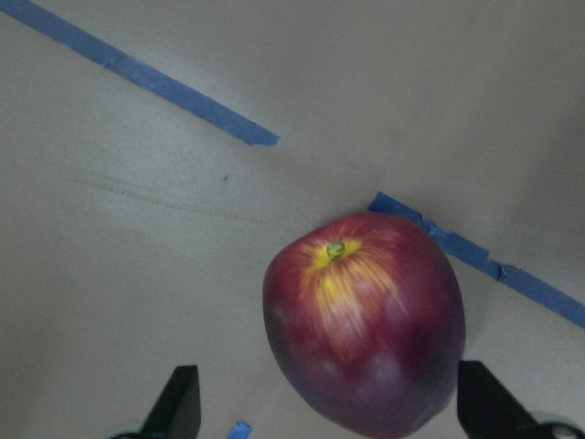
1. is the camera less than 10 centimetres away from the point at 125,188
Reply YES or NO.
NO
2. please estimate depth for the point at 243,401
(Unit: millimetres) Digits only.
222
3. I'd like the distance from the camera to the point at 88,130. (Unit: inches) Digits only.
7.8
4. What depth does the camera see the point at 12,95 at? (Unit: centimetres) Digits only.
19.6
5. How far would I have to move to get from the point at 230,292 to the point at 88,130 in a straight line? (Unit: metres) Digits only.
0.101
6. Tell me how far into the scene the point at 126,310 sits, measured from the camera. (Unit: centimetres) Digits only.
21.6
